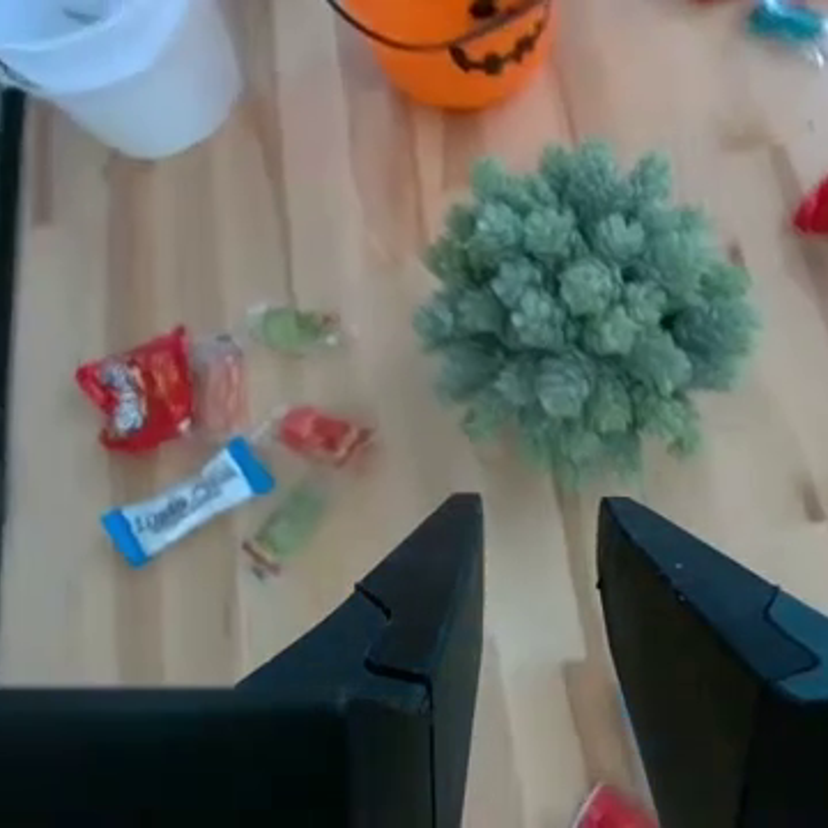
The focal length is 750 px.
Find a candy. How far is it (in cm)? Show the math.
Position in the image: (148, 525)
Edge pixels: (115, 544), (258, 461)
Size in the image = sqrt((258 - 115)^2 + (544 - 461)^2) = 165 px
Actual size ≈ 8.9 cm
Distance from the camera = focal length * actual size / size in the image = 750 * 8.9 / 165 = 40.5 cm
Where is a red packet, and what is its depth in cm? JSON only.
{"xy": [136, 380], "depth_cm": 43.4}
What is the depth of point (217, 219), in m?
0.484
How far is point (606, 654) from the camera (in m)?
0.371
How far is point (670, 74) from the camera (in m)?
0.475
